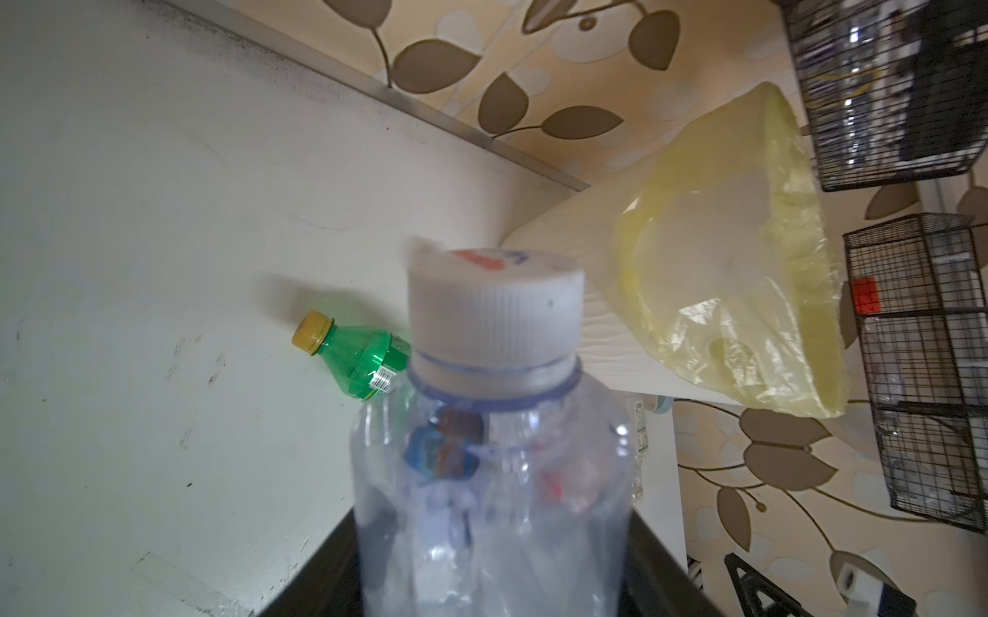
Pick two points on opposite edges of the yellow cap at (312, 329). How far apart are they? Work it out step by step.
Actual size ≈ 3.0 cm
Edges: (302, 349), (321, 314)
Size in pixels = √((321 − 302)² + (349 − 314)²) = 40 px
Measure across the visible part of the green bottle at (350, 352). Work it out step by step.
Actual size ≈ 8.3 cm
Edges: (299, 323), (393, 377)
Size in pixels = √((393 − 299)² + (377 − 323)²) = 108 px
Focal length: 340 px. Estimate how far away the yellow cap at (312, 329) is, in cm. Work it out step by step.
Depth = focal length × actual size / size in pixels = 340 × 3.0 / 40 = 25.5 cm
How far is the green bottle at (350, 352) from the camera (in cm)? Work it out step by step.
Depth = focal length × actual size / size in pixels = 340 × 8.3 / 108 = 26.1 cm
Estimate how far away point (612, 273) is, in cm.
29.5
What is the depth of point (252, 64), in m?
0.304
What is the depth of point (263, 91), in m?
0.307
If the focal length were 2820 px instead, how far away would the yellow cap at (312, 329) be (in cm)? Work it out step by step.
Depth = focal length × actual size / size in pixels = 2820 × 3.0 / 40 = 211.5 cm
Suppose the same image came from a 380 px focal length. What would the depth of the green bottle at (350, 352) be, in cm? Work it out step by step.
Depth = focal length × actual size / size in pixels = 380 × 8.3 / 108 = 29.2 cm
